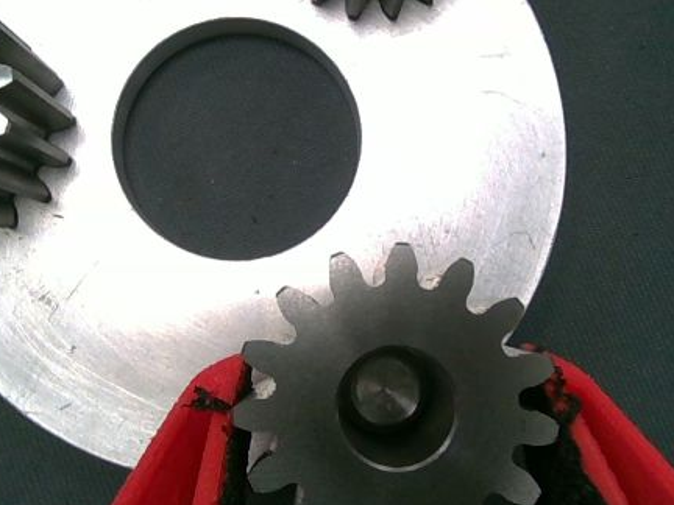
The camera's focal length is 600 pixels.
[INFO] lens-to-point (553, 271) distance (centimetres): 13.3
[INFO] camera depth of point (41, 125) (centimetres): 11.4
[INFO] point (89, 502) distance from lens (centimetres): 12.5
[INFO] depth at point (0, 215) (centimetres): 11.3
